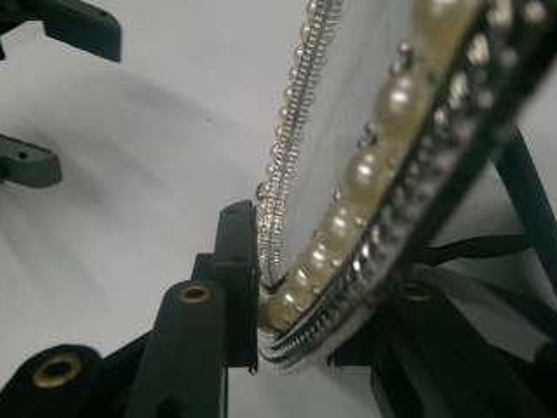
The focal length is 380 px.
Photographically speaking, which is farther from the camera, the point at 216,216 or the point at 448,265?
the point at 216,216

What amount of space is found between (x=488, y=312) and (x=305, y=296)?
0.315 ft

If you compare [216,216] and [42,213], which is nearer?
[216,216]

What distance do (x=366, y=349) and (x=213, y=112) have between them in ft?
0.63

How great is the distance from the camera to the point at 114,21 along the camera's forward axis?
18.2cm

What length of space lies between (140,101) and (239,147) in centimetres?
9.6

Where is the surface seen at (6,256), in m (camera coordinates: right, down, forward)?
(-0.148, 0.026, 0.193)

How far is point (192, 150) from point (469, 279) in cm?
15.4

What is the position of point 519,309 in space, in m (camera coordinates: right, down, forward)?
(0.085, 0.036, 0.140)

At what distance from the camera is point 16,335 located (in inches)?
6.44

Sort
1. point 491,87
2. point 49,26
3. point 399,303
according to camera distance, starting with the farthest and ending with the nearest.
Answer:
point 49,26, point 399,303, point 491,87

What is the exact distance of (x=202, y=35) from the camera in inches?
11.78

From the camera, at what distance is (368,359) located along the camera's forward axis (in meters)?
0.08

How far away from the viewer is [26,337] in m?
0.16

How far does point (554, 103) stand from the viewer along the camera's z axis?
19.5 cm

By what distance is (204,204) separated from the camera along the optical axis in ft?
0.63

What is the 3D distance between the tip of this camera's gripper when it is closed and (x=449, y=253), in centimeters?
8.2

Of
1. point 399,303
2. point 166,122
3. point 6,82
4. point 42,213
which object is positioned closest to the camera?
point 399,303

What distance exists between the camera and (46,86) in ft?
0.97

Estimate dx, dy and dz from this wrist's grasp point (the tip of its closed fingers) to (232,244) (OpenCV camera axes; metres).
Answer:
(-0.011, 0.002, -0.028)

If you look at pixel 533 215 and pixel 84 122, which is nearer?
pixel 533 215

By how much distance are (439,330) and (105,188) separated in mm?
198

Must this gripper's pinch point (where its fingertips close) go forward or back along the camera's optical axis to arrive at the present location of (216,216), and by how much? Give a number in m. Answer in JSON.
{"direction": "forward", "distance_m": 0.074}

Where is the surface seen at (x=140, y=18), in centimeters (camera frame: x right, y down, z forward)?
(-12.8, -17.7, 34.0)

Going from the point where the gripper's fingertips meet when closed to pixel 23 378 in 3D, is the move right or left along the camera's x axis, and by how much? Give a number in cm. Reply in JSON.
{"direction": "left", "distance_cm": 3.6}

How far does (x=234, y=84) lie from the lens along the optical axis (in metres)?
0.25

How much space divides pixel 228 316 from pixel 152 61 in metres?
0.27
